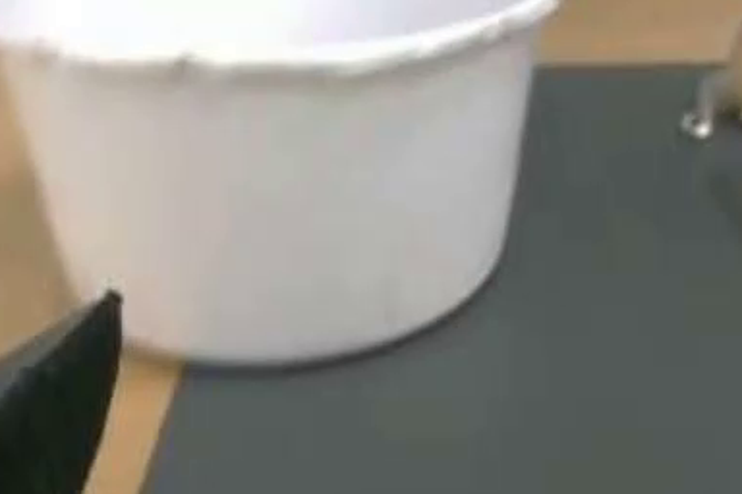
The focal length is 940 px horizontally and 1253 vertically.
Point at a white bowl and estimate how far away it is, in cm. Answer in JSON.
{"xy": [273, 122], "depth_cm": 30.3}
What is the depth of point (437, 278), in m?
0.36
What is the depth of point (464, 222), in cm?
35.6
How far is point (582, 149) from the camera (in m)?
0.50
